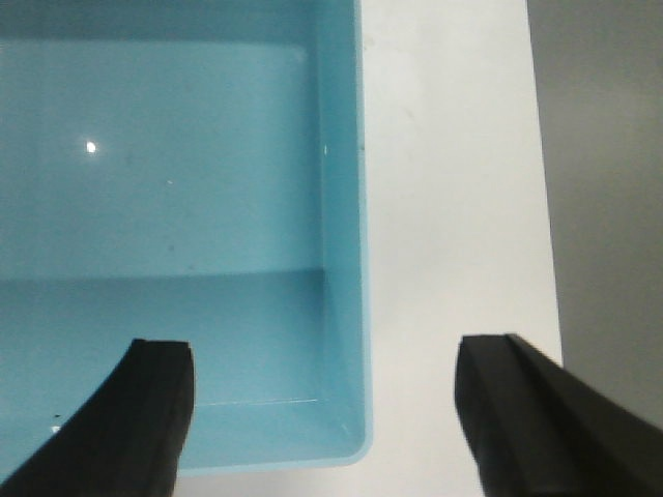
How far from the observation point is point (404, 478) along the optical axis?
13.66 inches

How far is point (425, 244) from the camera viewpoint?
14.51 inches

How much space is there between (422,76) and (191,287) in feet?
0.738

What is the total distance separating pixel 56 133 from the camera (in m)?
0.329

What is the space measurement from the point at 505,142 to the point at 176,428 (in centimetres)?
35.0

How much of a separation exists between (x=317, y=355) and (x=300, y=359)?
0.011 meters

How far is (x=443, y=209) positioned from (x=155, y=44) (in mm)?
230

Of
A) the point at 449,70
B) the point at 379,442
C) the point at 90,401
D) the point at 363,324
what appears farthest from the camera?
the point at 449,70

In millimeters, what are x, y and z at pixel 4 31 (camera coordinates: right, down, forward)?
(-208, -129, 328)

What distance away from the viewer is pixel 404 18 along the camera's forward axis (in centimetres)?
38.3

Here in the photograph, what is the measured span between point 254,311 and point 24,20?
24.0 cm

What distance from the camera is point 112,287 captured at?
32.8cm

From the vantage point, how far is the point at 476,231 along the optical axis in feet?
1.237

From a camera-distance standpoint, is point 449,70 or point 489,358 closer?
point 489,358

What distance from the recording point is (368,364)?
253 mm

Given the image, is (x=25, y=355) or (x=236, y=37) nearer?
(x=25, y=355)

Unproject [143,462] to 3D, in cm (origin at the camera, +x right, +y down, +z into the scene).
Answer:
(-2.8, 3.5, 7.8)

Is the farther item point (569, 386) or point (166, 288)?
point (166, 288)

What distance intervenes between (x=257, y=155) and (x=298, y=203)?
4.3 centimetres

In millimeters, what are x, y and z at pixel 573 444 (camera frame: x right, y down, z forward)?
(37, 32, 78)

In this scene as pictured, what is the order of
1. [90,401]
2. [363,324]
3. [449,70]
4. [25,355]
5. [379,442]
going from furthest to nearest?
[449,70] > [379,442] > [25,355] > [363,324] > [90,401]

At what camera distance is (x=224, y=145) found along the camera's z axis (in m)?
0.347

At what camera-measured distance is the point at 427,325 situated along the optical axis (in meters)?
0.363
